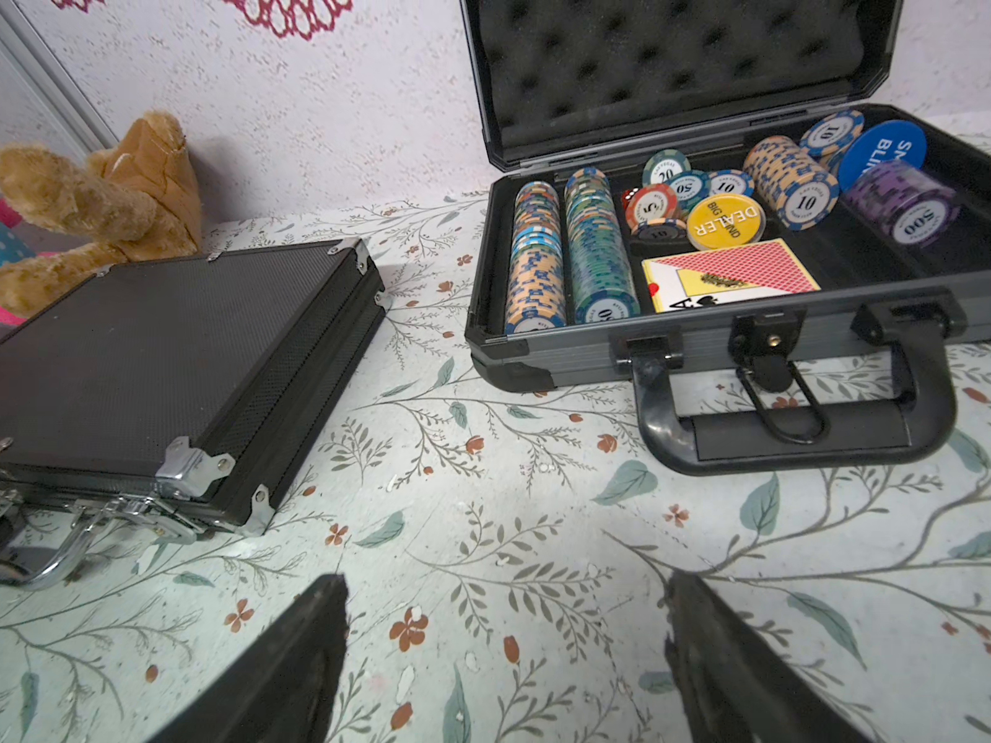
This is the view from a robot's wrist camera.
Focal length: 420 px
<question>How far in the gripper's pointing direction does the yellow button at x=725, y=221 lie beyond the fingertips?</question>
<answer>~24.8 centimetres.</answer>
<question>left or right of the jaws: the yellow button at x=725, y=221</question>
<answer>Right.</answer>
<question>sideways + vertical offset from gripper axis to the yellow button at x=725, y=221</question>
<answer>Right by 15.4 centimetres, up by 4.0 centimetres.</answer>
